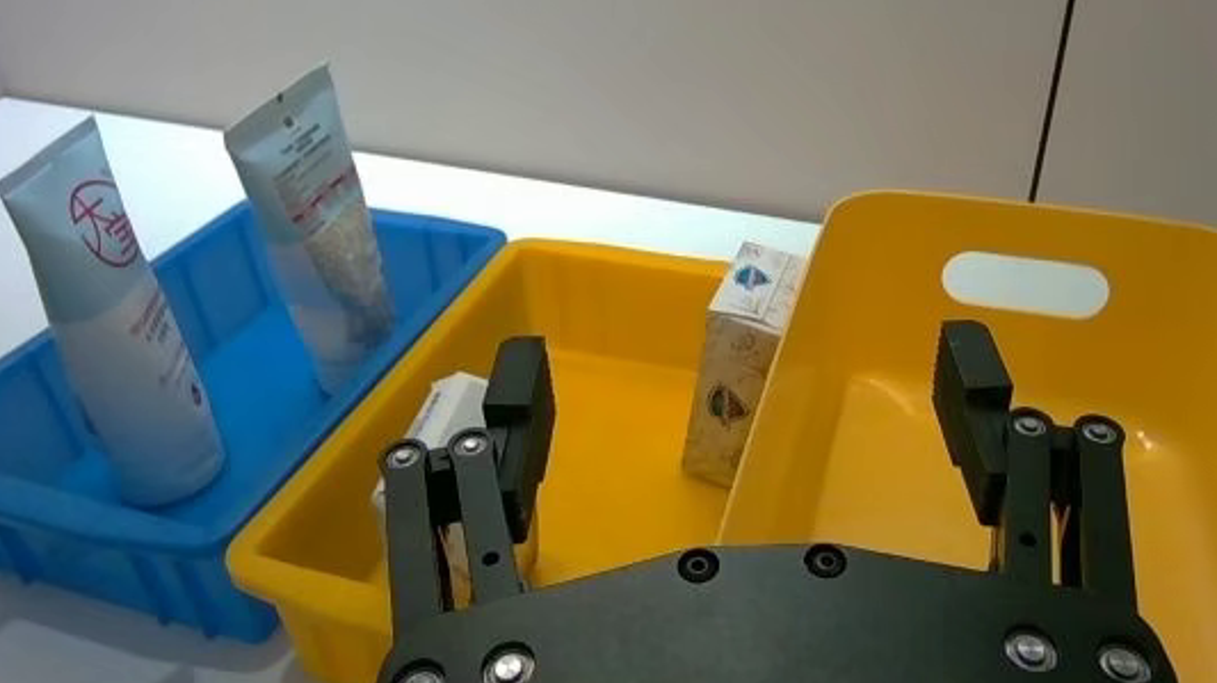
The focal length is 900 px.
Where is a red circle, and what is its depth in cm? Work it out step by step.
Pixel: (103, 222)
Opposite edges: (84, 181), (117, 266)
Size in pixels = √((117 − 84)² + (266 − 181)²) = 91 px
True size ≈ 3.7 cm
Distance = focal length × true size / size in pixels = 900 × 3.7 / 91 = 36.6 cm
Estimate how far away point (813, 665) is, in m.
0.105
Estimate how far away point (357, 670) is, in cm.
33.3
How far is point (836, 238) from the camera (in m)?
0.448
